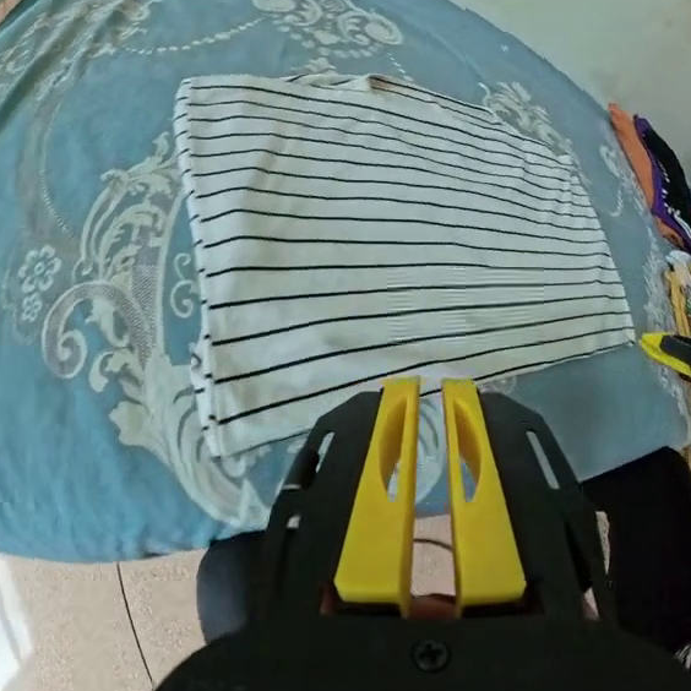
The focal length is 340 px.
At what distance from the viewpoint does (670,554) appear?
0.406 metres

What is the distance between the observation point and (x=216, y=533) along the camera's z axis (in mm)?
302

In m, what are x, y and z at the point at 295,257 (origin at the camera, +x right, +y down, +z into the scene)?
(-0.056, -0.096, 0.380)

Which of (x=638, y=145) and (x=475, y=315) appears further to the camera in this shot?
(x=638, y=145)

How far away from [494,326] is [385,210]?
223 millimetres

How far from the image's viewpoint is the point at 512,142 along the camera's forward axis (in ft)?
2.098

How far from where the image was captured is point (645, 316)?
68.1 centimetres

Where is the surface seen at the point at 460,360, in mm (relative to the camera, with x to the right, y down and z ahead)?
(143, 18, 417)

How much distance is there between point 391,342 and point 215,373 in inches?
7.42

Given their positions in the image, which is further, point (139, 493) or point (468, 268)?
point (468, 268)

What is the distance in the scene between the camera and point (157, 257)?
36.0cm

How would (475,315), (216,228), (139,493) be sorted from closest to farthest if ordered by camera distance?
1. (139,493)
2. (216,228)
3. (475,315)

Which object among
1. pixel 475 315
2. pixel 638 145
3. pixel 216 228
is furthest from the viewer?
pixel 638 145

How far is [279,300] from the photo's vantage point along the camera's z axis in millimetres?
357

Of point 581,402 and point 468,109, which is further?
point 468,109

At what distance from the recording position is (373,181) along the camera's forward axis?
1.500 feet

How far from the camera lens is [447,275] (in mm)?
457

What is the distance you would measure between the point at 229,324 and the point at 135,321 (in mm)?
108

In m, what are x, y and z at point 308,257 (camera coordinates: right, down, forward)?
(-0.043, -0.097, 0.386)

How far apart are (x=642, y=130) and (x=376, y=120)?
1361 mm

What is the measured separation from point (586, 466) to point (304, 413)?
1.622 feet

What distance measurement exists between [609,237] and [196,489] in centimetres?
102.6

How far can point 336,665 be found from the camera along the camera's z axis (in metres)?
0.041
